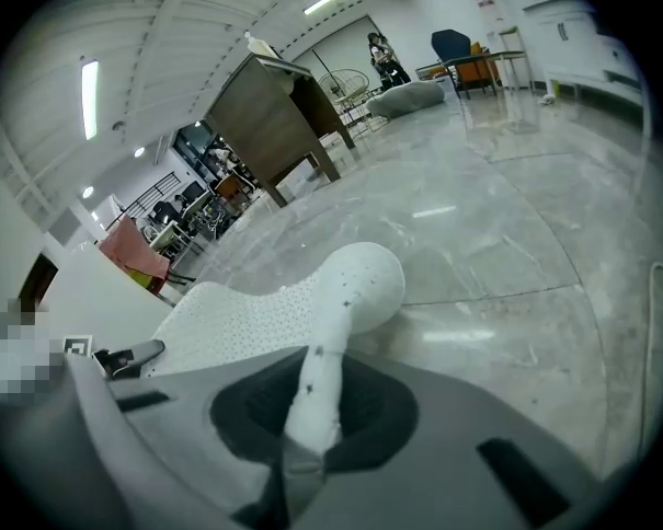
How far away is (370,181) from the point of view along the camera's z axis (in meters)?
0.60

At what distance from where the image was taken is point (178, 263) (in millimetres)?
2262

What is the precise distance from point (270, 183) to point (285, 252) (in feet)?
2.04

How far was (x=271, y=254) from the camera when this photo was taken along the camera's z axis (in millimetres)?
631

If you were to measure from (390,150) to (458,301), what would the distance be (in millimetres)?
854

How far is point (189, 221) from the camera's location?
9.261 feet

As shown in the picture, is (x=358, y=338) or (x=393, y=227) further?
(x=393, y=227)

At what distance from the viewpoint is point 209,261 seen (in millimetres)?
1403

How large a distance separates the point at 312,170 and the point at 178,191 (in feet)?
28.70

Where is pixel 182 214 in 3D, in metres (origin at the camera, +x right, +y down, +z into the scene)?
(-3.141, -1.106, 2.661)

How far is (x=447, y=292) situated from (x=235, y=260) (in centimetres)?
99.8

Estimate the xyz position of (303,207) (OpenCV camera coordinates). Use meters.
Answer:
(-0.143, -0.293, 0.805)

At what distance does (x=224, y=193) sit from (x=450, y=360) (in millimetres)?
4427

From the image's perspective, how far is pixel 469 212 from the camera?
274mm

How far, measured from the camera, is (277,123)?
2.057 ft

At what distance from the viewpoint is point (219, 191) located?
319.4 cm

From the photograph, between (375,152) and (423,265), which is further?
(375,152)

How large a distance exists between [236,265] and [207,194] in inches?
123.08

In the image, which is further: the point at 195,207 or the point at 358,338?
the point at 195,207

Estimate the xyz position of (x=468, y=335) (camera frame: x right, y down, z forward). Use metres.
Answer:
(0.172, 0.087, 0.166)

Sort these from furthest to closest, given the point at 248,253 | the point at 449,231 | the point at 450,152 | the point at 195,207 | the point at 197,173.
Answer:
the point at 197,173 → the point at 195,207 → the point at 248,253 → the point at 450,152 → the point at 449,231

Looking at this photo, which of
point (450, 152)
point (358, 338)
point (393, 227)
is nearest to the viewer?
point (358, 338)

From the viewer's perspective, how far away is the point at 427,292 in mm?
232
